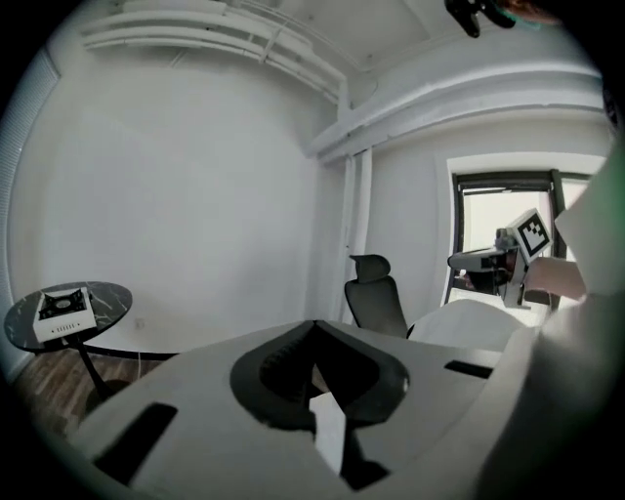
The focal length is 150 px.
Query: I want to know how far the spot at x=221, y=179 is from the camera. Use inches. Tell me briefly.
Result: The z-distance from the camera to the spot at x=221, y=179 is 40 inches.
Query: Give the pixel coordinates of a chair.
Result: x=376, y=292
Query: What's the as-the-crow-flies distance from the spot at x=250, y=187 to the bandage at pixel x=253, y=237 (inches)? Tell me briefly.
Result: I can't answer that: there isn't a bandage in the photo.
